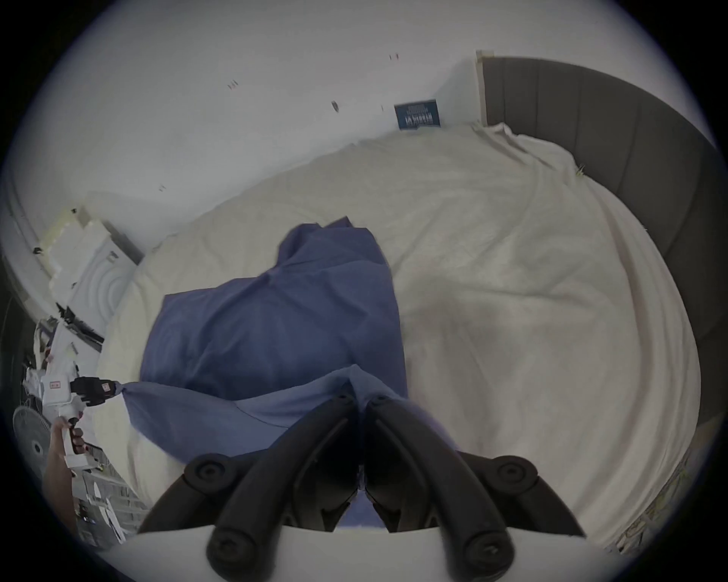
### how far the surface at (208, 207) from the surface at (244, 266)
Answer in meters. No need to be exact.
0.82

### Compare the depth of the surface at (405, 115) and the surface at (178, 313). Which is farther?
surface at (405, 115)

### What depth would a depth sensor at the camera report for the surface at (431, 130), in meters? No need to be exact.
0.60

